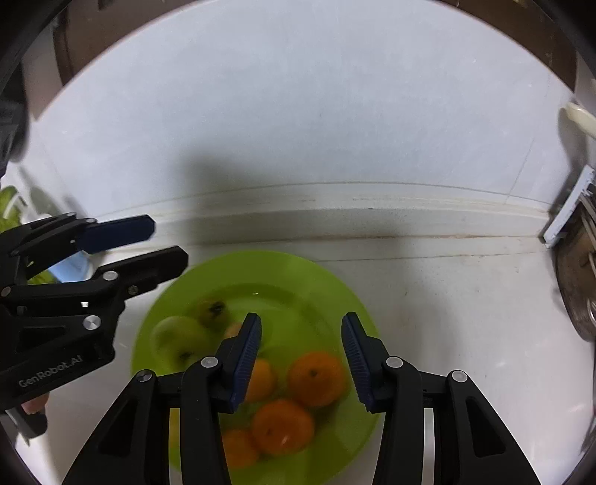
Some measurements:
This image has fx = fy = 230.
* **camera depth of the spot at column 138, row 252:** 26.9 cm.
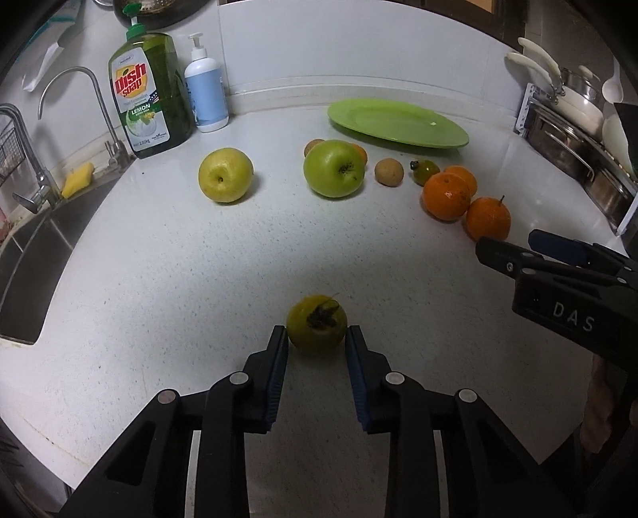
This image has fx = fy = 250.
* **camera depth of the spot at column 433, row 207:** 17.7 cm.
